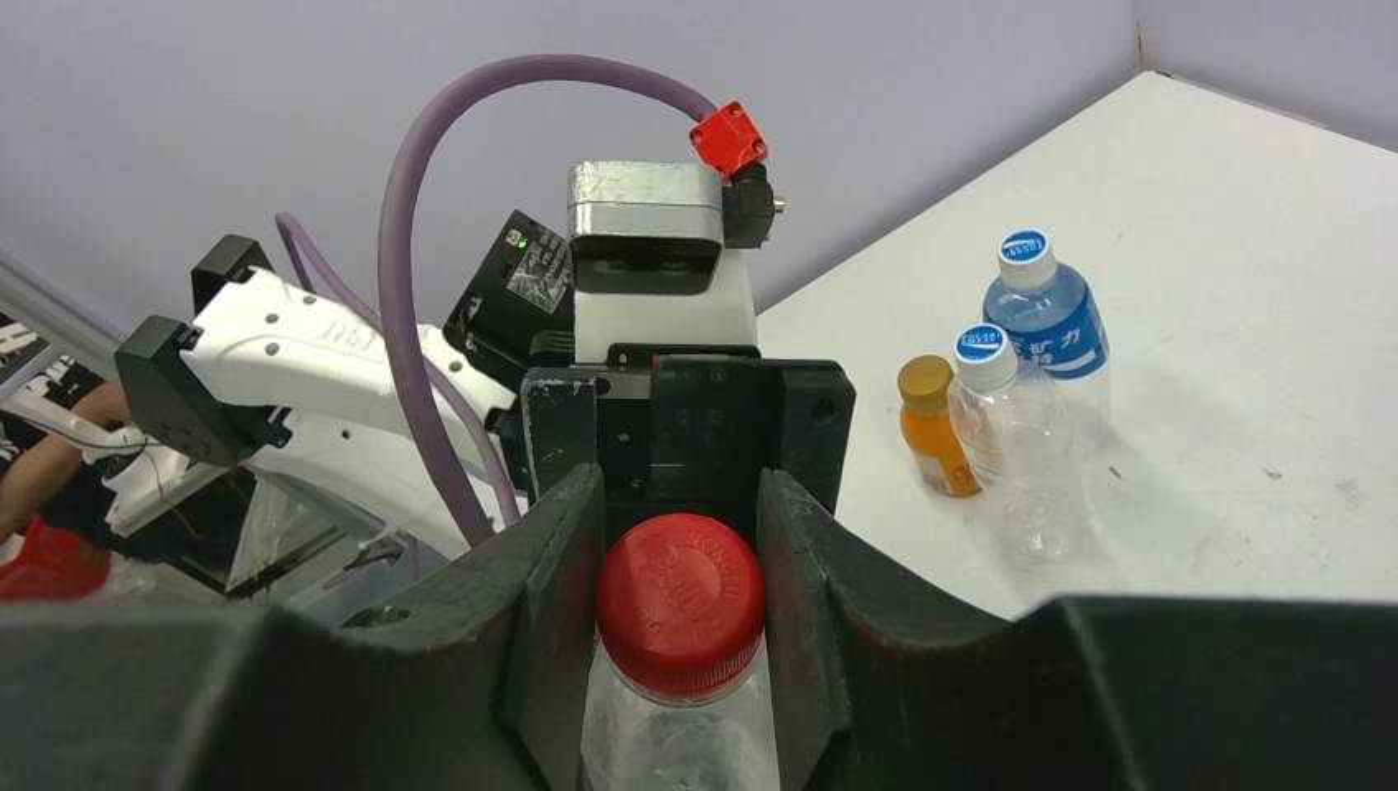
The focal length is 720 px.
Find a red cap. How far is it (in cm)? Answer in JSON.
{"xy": [681, 572], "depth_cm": 12.3}
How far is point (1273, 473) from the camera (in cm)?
47.6
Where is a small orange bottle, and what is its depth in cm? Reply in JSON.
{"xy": [924, 378], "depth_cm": 51.7}
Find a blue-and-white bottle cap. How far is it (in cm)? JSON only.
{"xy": [988, 363], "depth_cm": 38.8}
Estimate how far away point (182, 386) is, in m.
0.388
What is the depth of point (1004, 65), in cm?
76.1
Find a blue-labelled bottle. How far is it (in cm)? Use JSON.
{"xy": [1041, 304], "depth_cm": 43.9}
